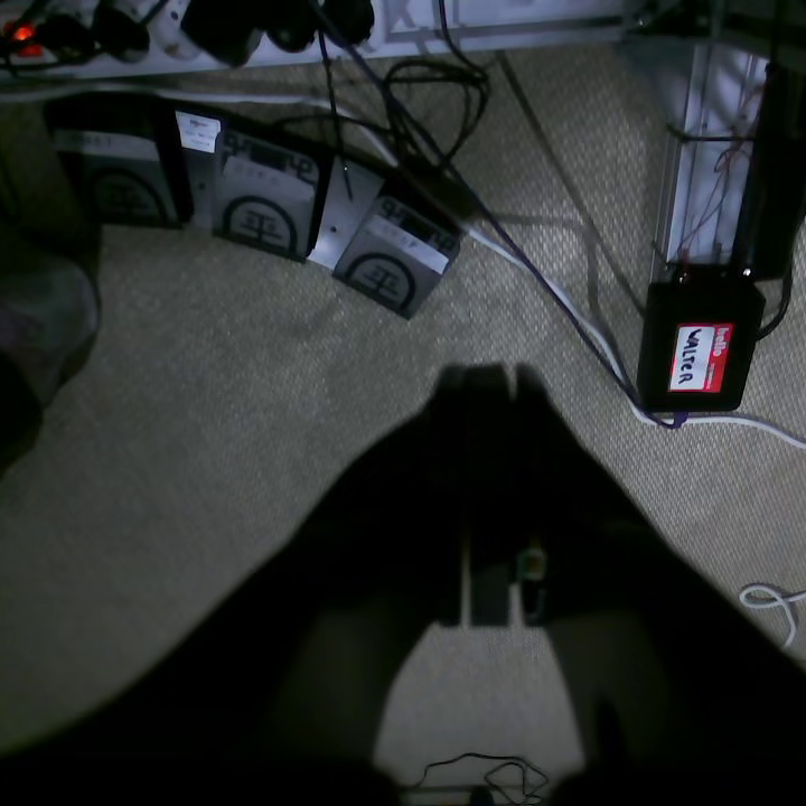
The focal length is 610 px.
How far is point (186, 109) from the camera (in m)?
0.540
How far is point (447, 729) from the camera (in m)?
1.136
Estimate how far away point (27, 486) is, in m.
0.846
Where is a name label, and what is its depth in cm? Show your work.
Position in the image: (702, 356)
Endpoints: (692, 392), (707, 323)
Size in the image = √((707 − 692)² + (392 − 323)²) = 71 px
Real size ≈ 7.0 cm
Depth = focal length × real size / size in the image = 610 × 7.0 / 71 = 60.1 cm
